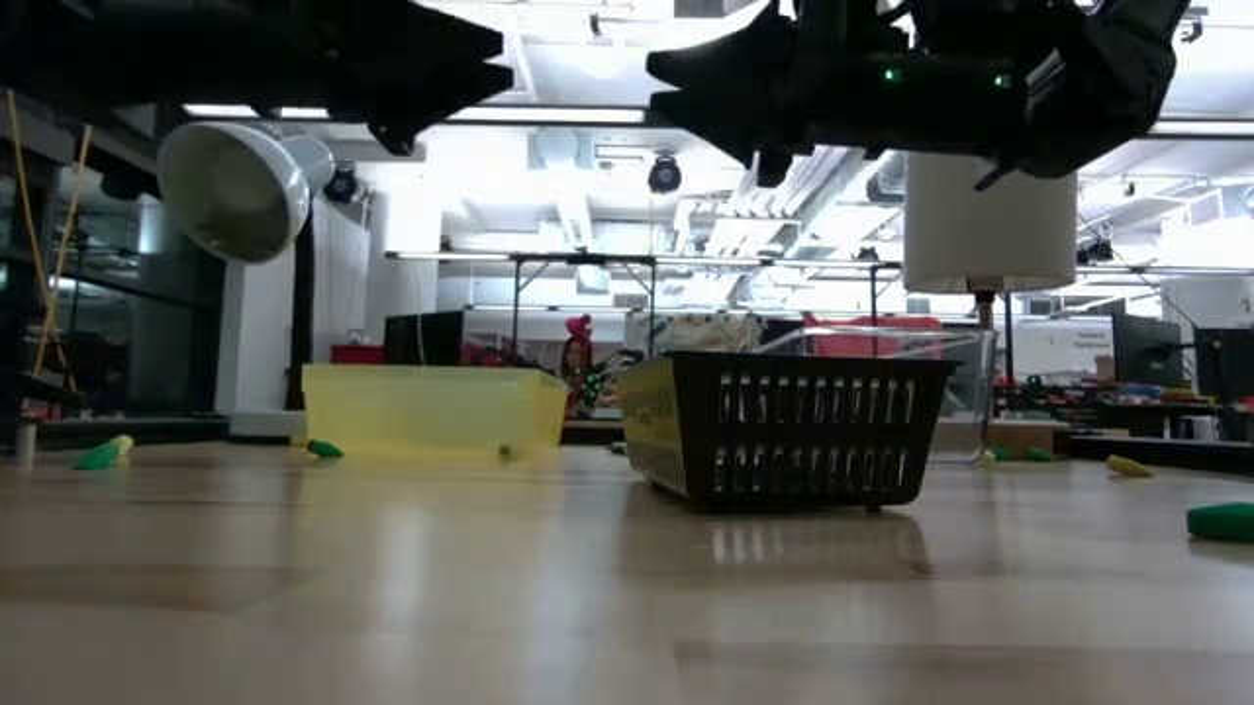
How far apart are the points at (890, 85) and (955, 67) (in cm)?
3.6
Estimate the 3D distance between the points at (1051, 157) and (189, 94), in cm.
49.2
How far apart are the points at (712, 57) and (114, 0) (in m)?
0.313
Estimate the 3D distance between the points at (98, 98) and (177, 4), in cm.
6.4
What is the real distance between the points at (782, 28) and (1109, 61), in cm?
17.2
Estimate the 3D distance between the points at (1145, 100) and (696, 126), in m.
0.242
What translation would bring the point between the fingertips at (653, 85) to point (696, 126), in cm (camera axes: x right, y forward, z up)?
2.9, 1.8, -1.9
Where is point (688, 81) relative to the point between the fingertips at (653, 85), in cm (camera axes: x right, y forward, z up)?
1.9, -3.4, -1.2
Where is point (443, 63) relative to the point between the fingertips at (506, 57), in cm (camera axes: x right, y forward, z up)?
-2.8, -2.7, -1.5
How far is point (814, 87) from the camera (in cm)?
31.8
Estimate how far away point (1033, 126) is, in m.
0.372
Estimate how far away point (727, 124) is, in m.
0.416
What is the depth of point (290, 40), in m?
0.280
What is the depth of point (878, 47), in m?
0.365
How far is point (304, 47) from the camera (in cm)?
28.7
